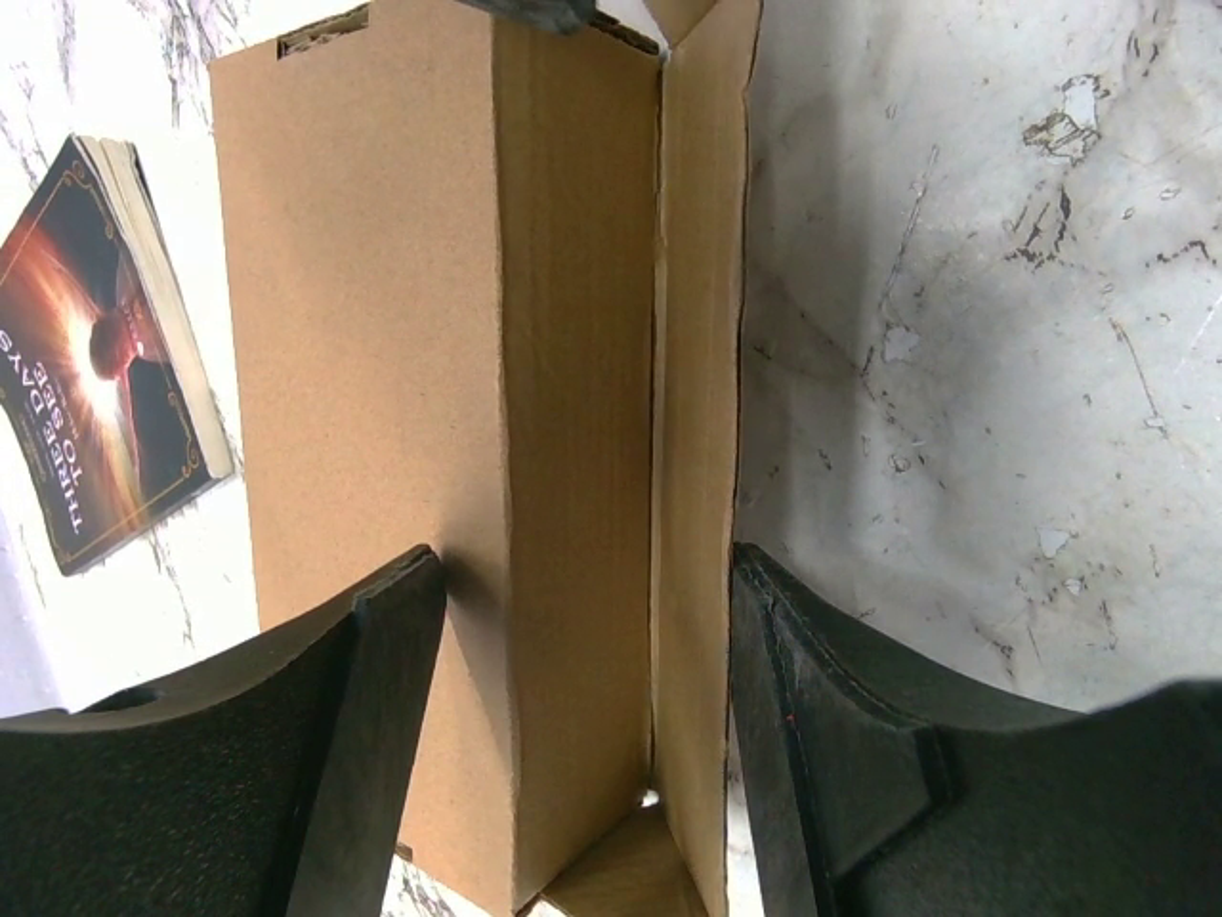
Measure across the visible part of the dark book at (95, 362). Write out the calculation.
Actual span ≈ 15.0 cm
Edges: (40, 187), (148, 528)
Span in pixels = √((148 − 40)² + (528 − 187)²) = 358 px
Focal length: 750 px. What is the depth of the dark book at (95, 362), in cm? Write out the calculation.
Depth = focal length × actual span / span in pixels = 750 × 15.0 / 358 = 31.4 cm
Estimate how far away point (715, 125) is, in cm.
13.3
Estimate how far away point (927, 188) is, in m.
0.13
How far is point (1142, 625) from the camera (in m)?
0.12
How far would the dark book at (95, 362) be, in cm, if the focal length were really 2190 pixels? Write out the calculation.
Depth = focal length × actual span / span in pixels = 2190 × 15.0 / 358 = 91.8 cm
